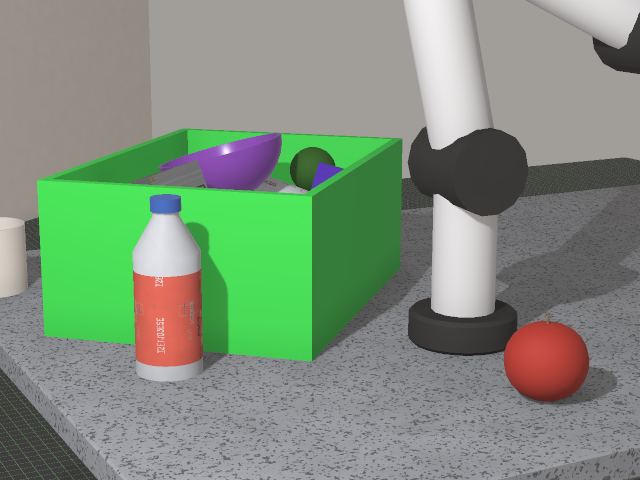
true distance the bottle located at x=167, y=296 to the ball located at x=308, y=166 ... 0.4 metres
depth reading for the spot at pixel x=130, y=166 ... 1.5 metres
the bowl located at x=236, y=164 distance from viewpoint ... 1.5 metres
